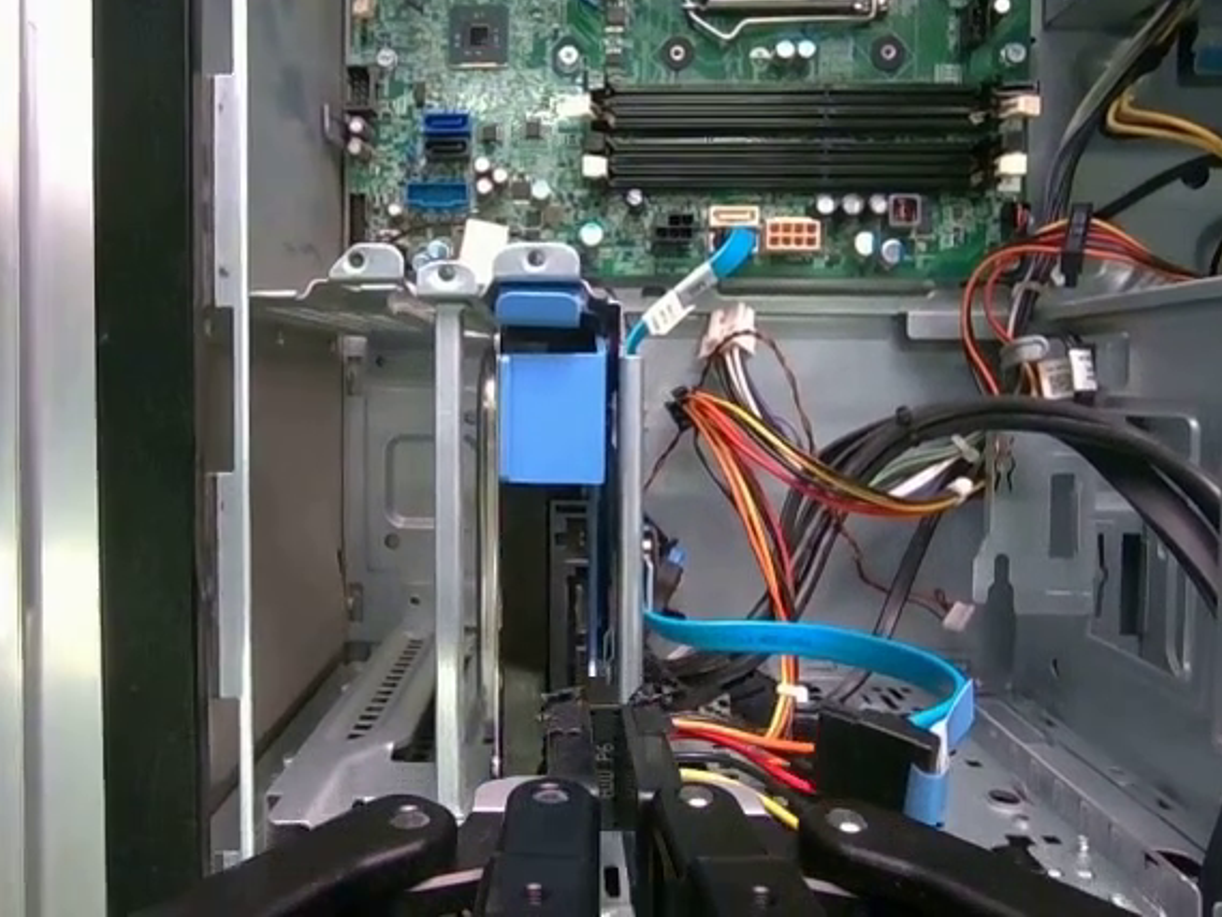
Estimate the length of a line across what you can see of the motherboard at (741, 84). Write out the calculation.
True span ~ 23.7 cm
Opposite edges: (346, 84), (1025, 84)
Apparent span = 1025 - 346 = 679 px
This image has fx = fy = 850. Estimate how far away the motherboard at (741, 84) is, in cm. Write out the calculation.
Depth = focal length * true span / apparent span = 850 * 23.7 / 679 = 29.7 cm
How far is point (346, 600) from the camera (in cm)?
32.2
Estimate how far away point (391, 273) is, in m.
0.17
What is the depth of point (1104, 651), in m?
0.26
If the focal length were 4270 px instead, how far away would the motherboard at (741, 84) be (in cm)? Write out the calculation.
Depth = focal length * true span / apparent span = 4270 * 23.7 / 679 = 149.0 cm
